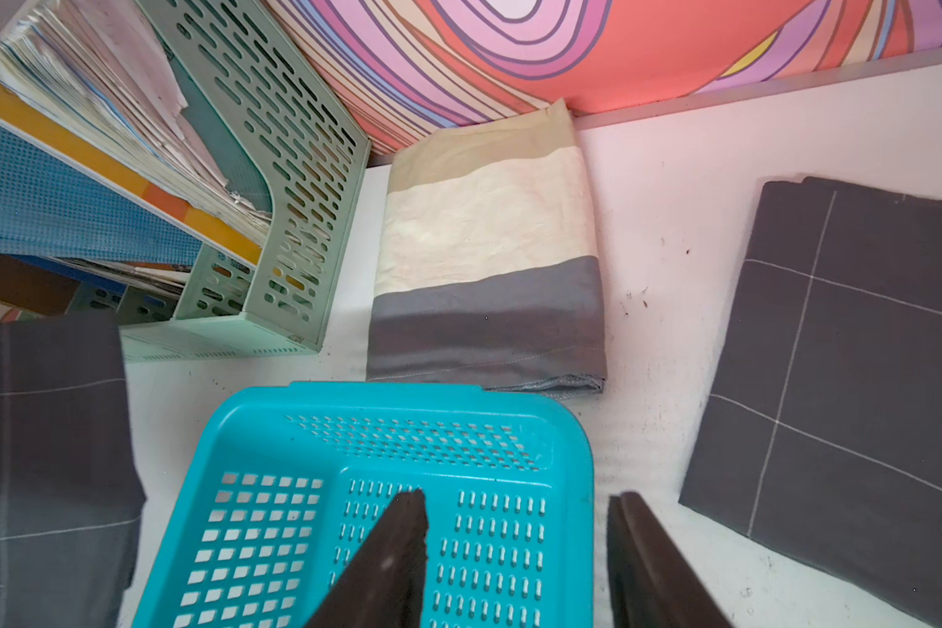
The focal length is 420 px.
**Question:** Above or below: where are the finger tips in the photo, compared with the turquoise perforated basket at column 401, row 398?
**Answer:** below

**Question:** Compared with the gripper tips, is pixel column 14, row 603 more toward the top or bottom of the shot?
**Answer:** bottom

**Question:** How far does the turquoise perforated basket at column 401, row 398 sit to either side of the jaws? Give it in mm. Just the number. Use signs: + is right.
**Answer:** -78

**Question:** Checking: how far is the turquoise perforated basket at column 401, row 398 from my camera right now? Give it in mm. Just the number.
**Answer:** 252

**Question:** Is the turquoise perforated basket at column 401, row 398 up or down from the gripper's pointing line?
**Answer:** down

